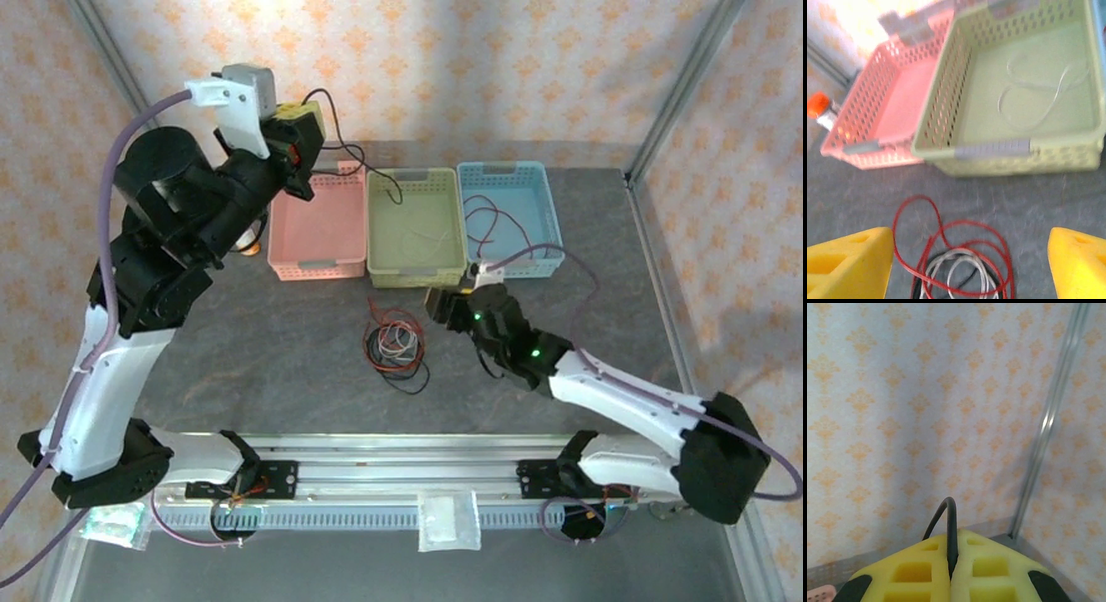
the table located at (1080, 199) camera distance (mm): 249
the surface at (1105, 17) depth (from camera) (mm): 358
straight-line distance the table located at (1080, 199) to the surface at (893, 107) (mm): 411
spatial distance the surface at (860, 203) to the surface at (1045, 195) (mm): 309
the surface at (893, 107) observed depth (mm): 530
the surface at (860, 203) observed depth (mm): 426
